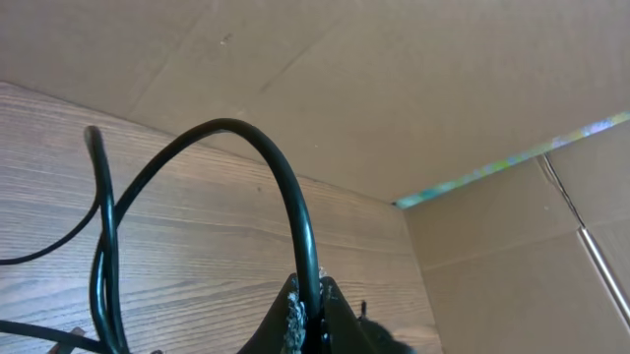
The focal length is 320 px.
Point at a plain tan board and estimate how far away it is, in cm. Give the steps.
Pixel: (522, 301)
Edges: (441, 334), (606, 290)
Size in pixels = √((606 - 441)² + (334 - 290)²) = 171 px
Real size ≈ 41.6 cm
Distance = focal length × real size / size in pixels = 320 × 41.6 / 171 = 77.8 cm
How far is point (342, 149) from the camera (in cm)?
72.5
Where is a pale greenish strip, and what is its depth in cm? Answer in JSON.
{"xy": [561, 141], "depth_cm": 83.9}
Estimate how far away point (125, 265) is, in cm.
43.5
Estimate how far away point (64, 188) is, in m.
0.422
